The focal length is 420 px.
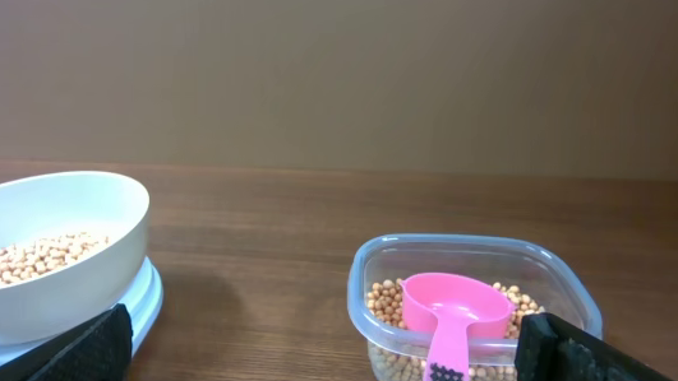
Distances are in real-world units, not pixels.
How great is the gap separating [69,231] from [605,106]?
2.178ft

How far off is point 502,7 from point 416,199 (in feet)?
0.878

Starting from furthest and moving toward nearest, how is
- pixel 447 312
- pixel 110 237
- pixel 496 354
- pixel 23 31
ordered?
pixel 23 31, pixel 110 237, pixel 447 312, pixel 496 354

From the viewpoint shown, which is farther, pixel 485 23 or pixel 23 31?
pixel 23 31

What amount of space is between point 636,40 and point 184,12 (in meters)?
0.591

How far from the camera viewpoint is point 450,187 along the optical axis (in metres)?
0.583

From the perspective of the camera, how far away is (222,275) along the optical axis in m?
0.407

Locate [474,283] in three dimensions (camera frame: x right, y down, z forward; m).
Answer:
(0.103, 0.071, 0.317)

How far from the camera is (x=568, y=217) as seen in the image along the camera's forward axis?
516mm

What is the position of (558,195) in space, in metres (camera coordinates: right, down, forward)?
(0.300, 0.007, 0.568)

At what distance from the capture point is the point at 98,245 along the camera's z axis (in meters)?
0.355

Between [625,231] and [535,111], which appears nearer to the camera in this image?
[625,231]

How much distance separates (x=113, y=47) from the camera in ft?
1.863

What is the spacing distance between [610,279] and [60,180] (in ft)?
1.738

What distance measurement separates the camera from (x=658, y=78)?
0.550 meters

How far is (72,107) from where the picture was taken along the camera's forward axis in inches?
24.11

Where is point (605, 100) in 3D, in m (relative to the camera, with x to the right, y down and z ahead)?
(0.366, -0.124, 0.566)

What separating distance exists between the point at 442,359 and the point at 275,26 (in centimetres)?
47.0

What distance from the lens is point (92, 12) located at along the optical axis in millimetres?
547

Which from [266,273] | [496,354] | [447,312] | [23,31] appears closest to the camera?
[496,354]

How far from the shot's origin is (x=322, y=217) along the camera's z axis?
1.673 feet

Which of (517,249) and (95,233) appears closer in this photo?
(517,249)

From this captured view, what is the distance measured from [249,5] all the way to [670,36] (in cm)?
54.2
